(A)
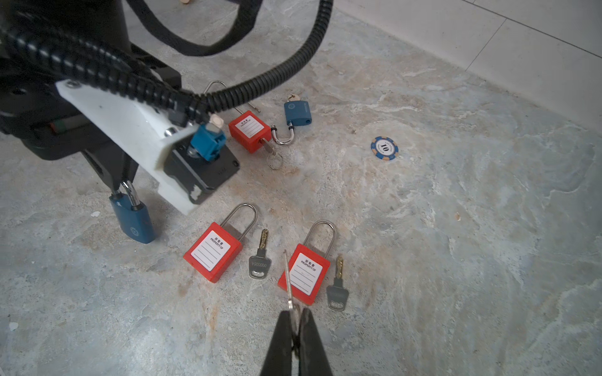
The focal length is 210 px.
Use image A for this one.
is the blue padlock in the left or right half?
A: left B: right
A
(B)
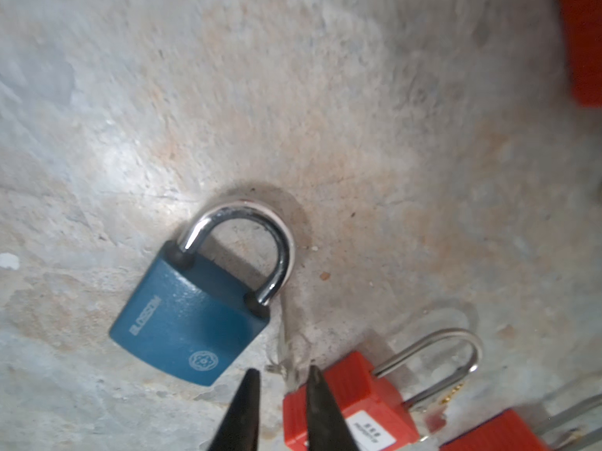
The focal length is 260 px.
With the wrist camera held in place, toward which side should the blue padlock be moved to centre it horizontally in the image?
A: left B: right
B
